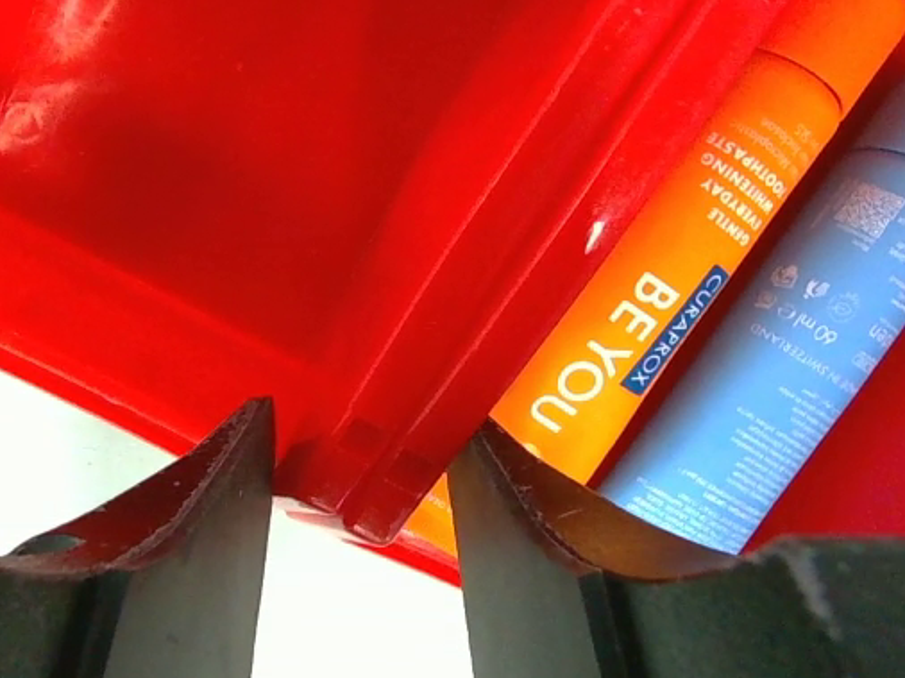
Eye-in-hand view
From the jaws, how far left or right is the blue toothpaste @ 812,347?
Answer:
right by 4.2 inches
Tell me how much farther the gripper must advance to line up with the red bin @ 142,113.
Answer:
2.9 inches
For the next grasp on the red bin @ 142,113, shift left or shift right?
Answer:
left
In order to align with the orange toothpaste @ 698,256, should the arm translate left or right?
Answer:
right
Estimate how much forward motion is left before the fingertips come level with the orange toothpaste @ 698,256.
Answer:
1.2 inches
